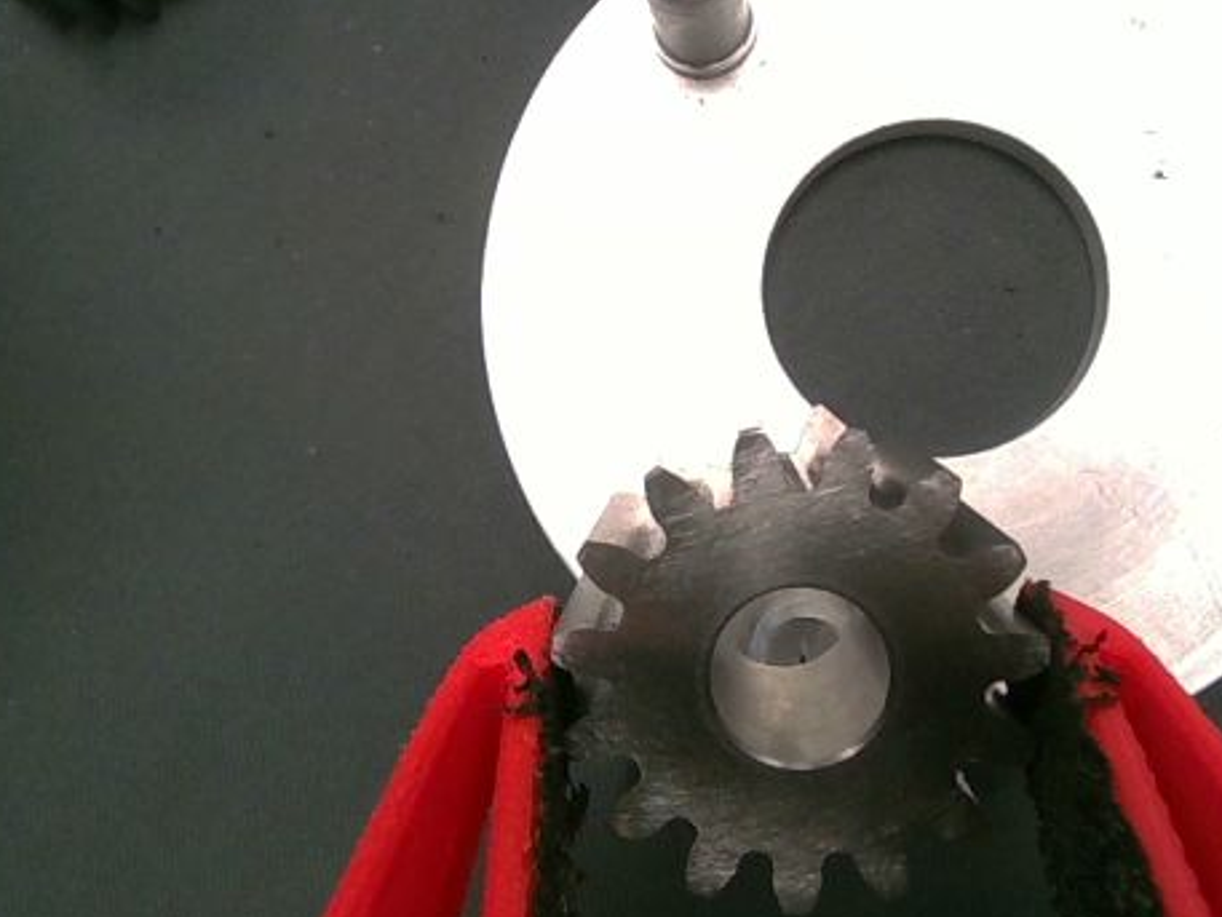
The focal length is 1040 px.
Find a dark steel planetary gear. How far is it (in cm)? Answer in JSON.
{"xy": [848, 683], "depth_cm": 9.2}
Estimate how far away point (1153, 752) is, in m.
0.077
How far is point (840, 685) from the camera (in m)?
0.093
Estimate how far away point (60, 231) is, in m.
0.169
